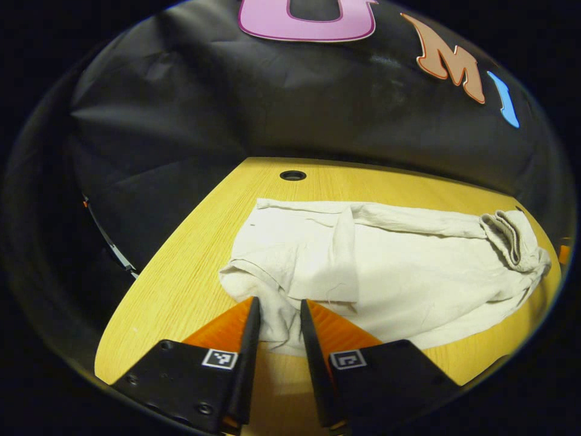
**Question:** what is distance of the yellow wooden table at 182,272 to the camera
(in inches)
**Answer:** Roughly 6.4 inches.

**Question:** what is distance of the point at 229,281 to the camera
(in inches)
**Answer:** Roughly 5.8 inches.

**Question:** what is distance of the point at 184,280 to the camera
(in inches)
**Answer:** Roughly 6.1 inches.

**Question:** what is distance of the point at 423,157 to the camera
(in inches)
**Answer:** Roughly 15.7 inches.

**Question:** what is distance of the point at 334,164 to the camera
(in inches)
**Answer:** Roughly 17.8 inches.

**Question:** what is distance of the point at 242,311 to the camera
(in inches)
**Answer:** Roughly 4.4 inches.

